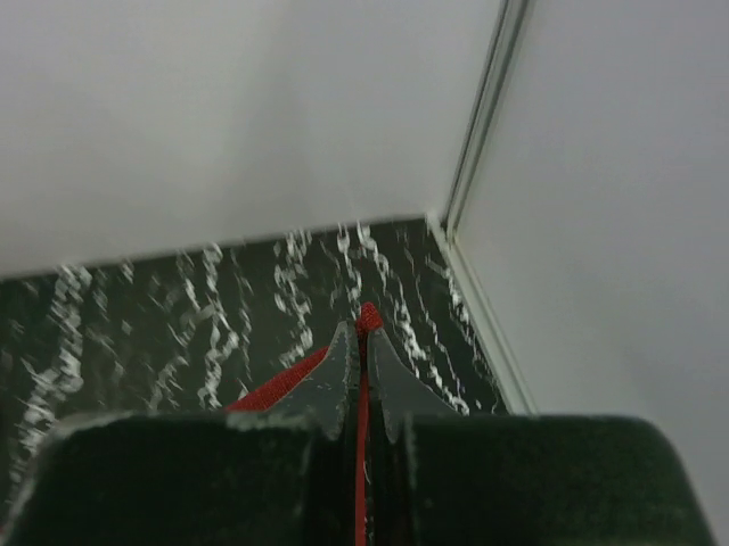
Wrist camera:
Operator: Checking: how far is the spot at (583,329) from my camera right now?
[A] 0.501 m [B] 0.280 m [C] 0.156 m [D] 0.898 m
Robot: A
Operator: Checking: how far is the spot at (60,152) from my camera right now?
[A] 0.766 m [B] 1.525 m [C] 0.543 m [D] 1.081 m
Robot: C
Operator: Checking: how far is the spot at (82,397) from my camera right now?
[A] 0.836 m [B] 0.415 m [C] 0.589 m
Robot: C
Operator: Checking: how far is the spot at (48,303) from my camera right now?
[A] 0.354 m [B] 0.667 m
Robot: B
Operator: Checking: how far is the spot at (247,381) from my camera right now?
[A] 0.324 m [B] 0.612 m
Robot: B
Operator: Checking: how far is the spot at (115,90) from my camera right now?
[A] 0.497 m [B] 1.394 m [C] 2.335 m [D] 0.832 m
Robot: A
